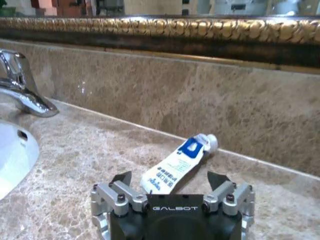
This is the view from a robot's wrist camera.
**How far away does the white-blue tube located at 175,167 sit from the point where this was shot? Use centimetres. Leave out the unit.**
24.8

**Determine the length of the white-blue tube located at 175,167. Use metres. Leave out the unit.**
0.150

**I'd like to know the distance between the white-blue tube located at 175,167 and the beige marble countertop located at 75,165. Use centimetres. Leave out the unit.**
17.0

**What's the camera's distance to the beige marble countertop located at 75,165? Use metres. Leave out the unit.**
0.277

